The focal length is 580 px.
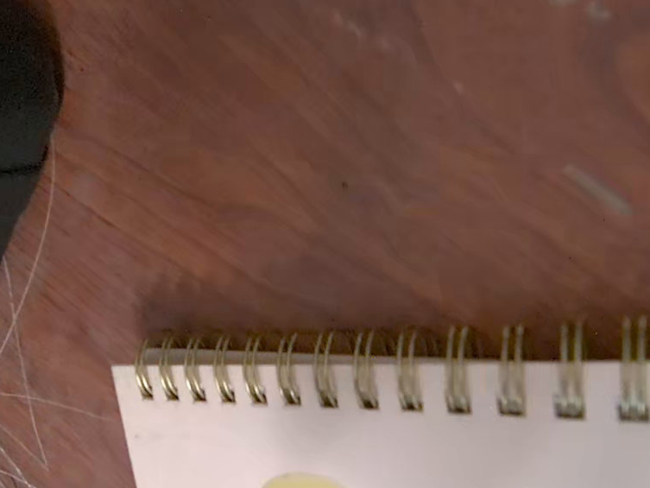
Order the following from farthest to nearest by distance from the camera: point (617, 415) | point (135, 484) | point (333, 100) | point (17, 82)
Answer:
point (135, 484) > point (17, 82) > point (333, 100) > point (617, 415)

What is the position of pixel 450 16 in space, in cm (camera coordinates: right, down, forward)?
(2.0, -3.5, 10.5)

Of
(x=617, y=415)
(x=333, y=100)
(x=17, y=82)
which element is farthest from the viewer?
(x=17, y=82)

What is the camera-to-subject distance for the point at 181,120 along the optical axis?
13.6 centimetres

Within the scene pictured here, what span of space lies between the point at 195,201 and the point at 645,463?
102mm

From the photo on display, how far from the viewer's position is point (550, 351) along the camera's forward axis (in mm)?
104

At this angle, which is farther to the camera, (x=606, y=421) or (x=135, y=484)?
(x=135, y=484)

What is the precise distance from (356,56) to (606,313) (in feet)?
0.200

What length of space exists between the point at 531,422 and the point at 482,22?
64mm

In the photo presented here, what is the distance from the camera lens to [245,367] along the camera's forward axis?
0.435ft

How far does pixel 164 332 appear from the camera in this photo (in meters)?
0.150

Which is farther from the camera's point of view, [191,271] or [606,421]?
[191,271]

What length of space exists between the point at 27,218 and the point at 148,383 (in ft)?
0.204

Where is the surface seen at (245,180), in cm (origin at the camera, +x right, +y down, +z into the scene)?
(-1.8, -1.2, 13.0)

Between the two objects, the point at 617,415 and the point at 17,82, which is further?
the point at 17,82

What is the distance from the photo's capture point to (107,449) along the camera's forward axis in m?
0.170

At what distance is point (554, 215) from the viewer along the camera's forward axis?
102 millimetres

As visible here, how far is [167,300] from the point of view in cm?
14.7

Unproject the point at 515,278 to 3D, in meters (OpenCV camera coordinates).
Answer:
(0.033, 0.006, 0.105)

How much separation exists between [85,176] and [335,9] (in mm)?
80

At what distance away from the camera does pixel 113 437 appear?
16.7 cm

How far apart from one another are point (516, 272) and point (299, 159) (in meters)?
0.048

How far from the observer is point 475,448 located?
0.355 ft
